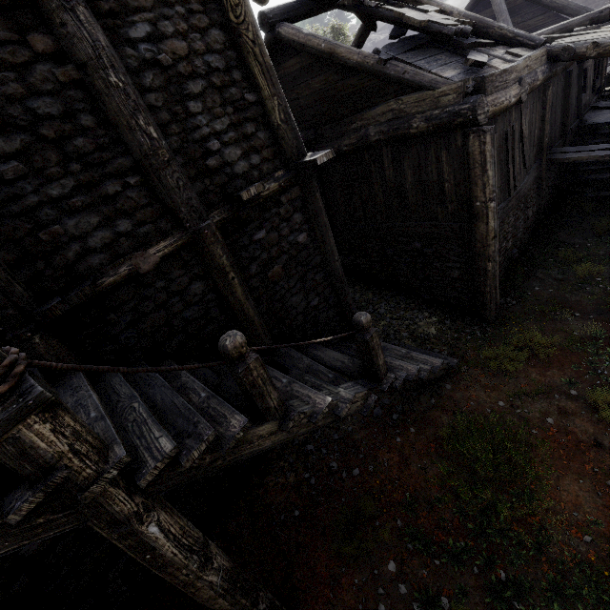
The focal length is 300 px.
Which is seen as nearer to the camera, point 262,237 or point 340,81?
point 262,237

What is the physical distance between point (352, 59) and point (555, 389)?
8.45m

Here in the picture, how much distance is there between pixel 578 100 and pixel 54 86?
1648cm

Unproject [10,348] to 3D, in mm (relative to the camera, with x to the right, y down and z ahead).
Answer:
(-1940, 285, 2006)

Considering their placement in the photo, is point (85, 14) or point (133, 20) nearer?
point (85, 14)

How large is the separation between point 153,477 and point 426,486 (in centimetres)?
482

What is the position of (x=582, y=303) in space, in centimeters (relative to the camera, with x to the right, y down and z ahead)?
(704, -4, 773)

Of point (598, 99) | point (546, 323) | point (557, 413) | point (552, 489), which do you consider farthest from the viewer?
point (598, 99)

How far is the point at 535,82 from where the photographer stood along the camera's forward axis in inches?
306

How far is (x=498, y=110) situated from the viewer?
6559mm

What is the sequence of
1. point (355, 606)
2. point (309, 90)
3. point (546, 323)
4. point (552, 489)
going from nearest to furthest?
point (355, 606), point (552, 489), point (546, 323), point (309, 90)

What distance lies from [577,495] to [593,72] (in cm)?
1727

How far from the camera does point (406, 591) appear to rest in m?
4.45

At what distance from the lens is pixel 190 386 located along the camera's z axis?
152 inches

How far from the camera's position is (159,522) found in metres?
2.66

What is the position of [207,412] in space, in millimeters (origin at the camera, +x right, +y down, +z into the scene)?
(-1087, 1193, 3395)

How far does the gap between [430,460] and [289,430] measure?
12.0ft

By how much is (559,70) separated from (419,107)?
6.06m

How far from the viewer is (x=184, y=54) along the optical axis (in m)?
4.25

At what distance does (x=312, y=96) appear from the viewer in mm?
8406

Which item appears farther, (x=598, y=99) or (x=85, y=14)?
(x=598, y=99)

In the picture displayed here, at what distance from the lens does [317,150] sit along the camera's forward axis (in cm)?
910

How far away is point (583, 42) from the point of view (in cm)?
793
